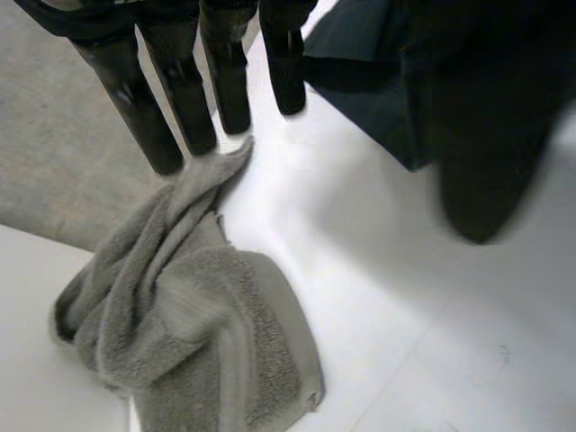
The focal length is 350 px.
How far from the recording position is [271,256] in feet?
0.849

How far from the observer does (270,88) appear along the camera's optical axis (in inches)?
15.90

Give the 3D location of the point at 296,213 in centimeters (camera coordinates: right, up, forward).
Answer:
(0.5, 0.4, 25.5)

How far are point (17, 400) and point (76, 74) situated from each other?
42.8 cm

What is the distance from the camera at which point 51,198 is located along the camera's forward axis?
1.861ft

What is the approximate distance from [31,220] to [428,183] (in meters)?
0.628

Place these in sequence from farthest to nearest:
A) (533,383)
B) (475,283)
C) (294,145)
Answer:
(294,145), (475,283), (533,383)

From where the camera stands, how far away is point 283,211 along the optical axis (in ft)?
0.888

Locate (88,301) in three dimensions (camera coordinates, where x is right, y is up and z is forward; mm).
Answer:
(-208, -86, 364)

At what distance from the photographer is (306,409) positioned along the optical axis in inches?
6.83

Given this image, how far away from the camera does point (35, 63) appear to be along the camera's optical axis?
491mm

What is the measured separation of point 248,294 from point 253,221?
98 mm

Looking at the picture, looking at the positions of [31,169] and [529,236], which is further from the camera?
[31,169]

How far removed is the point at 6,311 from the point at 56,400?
0.462 ft

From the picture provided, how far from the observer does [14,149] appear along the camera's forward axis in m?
0.523

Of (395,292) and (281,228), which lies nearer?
(395,292)

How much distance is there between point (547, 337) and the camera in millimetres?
113

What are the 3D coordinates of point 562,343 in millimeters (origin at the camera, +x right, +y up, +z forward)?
(85, -39, 110)

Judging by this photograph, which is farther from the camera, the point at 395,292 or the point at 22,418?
the point at 22,418

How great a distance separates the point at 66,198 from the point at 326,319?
551 millimetres

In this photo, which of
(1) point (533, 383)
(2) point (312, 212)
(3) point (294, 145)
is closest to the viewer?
(1) point (533, 383)

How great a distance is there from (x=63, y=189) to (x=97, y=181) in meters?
0.053

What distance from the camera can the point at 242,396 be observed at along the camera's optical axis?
0.191 meters
